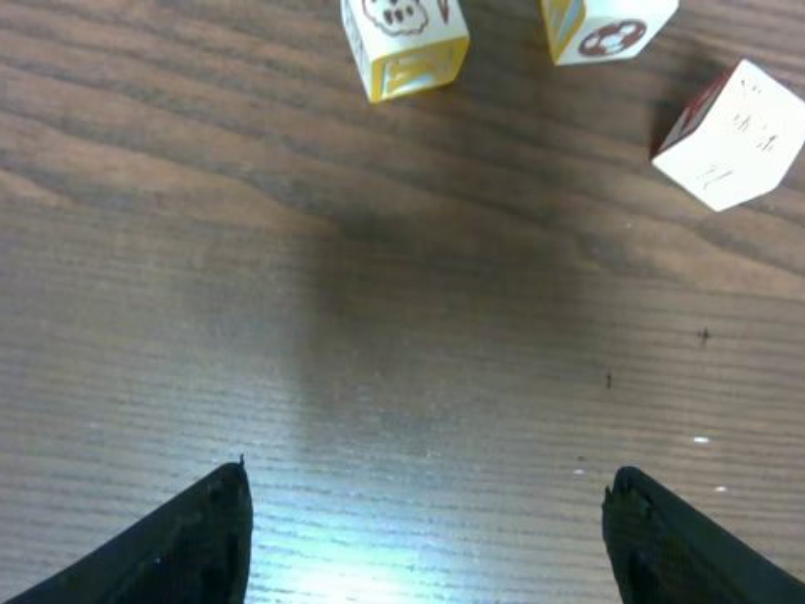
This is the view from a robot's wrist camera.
Judged from the camera's view, is the sentence 'the white bee block at x=745, y=126 is not on the gripper's left' true or false? True.
Suppose I mirror this picture across its vertical axis. Would the white bee block at x=745, y=126 then appear on the left or right? Left.
If you crop this photo a little at a time from the bottom edge, which of the pale cube at x=599, y=31 or the white bee block at x=745, y=126 gets cut off first? The white bee block.
